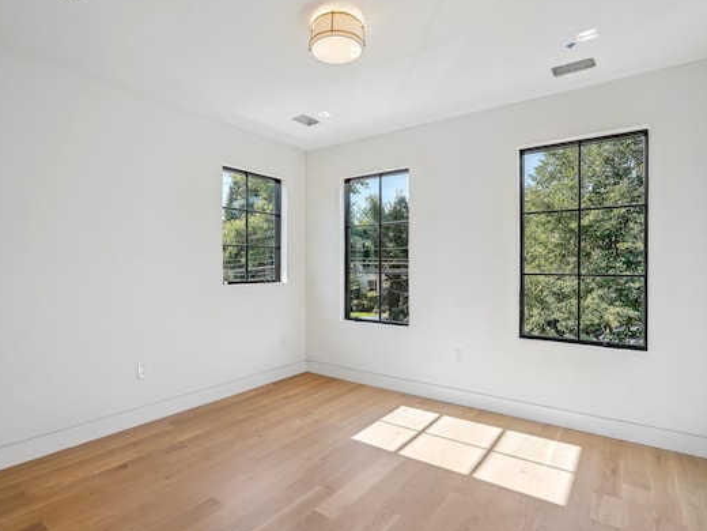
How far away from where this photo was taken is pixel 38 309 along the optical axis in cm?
273

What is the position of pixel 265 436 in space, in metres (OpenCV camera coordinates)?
(-0.69, 1.34, 3.14)

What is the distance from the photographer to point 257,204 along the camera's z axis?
4.50 meters

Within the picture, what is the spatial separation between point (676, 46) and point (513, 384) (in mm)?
2695

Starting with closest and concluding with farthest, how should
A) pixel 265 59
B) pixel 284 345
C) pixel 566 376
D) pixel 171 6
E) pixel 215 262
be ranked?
pixel 171 6, pixel 265 59, pixel 566 376, pixel 215 262, pixel 284 345

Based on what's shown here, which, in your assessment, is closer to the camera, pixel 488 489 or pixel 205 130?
pixel 488 489

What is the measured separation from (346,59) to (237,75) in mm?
1038

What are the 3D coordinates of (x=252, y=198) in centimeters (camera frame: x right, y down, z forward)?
(-112, -74, 443)

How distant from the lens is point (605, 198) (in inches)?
130

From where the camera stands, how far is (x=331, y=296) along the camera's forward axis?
4836 mm

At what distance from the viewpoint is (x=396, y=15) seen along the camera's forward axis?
234cm

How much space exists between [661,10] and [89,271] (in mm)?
4052

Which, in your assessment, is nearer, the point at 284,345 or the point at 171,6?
the point at 171,6

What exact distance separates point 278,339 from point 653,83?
4090 mm

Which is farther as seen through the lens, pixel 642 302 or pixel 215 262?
pixel 215 262

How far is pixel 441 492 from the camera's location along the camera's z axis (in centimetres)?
238

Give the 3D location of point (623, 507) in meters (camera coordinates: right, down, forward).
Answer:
(1.47, 1.32, 2.25)

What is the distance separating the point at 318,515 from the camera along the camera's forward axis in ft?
7.00

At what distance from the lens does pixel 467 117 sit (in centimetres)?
386

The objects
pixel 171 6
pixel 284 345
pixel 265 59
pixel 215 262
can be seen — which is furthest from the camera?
pixel 284 345

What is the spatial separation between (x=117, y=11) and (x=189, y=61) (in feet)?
1.96

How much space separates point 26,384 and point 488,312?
362 cm

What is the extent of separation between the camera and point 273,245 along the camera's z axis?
4.74 m
